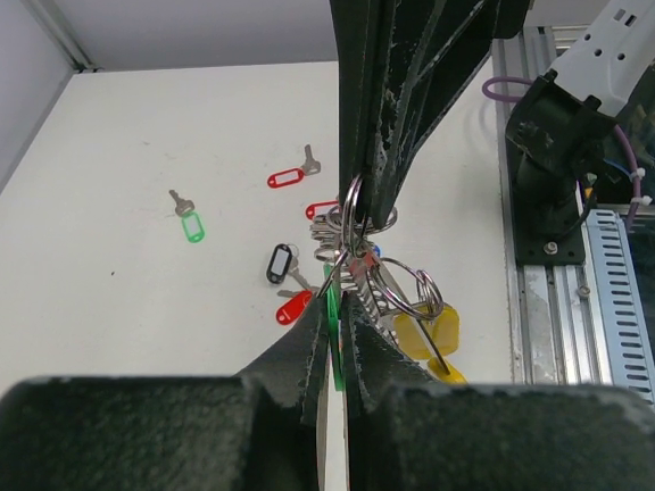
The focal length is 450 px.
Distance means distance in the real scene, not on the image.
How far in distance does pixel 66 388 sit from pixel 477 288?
0.469 metres

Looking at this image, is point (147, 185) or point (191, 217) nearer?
point (191, 217)

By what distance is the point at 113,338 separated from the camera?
0.509 meters

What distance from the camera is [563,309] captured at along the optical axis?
442 millimetres

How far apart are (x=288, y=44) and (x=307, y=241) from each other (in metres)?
0.386

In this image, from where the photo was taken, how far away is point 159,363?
1.589ft

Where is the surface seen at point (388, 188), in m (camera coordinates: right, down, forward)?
(0.016, -0.015, 0.119)

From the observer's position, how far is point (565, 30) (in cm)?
64.4

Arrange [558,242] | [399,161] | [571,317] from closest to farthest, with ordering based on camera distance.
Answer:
[399,161], [571,317], [558,242]

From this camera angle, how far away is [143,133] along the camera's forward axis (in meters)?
0.674

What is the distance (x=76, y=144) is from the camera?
68.5 centimetres

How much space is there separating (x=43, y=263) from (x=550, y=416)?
67.0cm

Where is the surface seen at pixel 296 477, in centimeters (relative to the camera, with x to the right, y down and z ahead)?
(-0.4, 2.9, 5.6)

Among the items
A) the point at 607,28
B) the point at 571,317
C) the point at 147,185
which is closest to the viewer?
the point at 607,28

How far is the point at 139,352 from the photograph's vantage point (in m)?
0.495

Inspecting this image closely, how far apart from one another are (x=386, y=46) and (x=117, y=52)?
0.853 meters

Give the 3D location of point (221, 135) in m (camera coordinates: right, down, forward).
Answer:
(-0.152, -0.158, 0.644)

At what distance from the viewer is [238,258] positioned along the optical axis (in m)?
0.534

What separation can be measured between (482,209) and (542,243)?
7.7 cm

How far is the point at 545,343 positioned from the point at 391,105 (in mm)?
398

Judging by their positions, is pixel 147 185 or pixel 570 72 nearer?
pixel 570 72

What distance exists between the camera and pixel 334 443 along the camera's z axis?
0.335 ft

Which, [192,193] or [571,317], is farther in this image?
[192,193]
